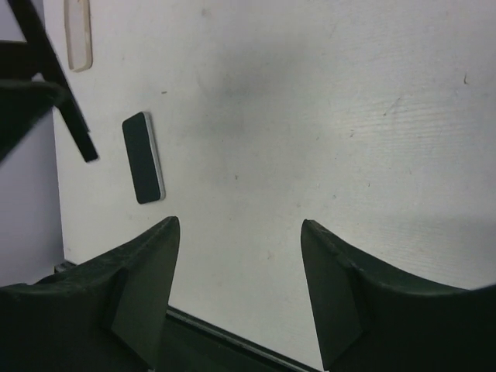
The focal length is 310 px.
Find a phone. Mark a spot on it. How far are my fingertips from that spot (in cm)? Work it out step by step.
Where the fingertips would meet: at (240, 223), depth ~ 14.9 cm
Phone: at (136, 127), depth ~ 49.3 cm
Forward = object depth - fingertip depth = 49.3 - 14.9 = 34.4 cm
Right of the fingertips ~ -17.5 cm
Down from the fingertips ~ -11.2 cm
Total distance = sqrt(forward**2 + right**2 + down**2) = sqrt(34.4**2 + (-17.5)**2 + (-11.2)**2) = 40.2 cm
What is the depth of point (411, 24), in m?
0.265
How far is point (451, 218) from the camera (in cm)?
26.2
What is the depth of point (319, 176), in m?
0.329
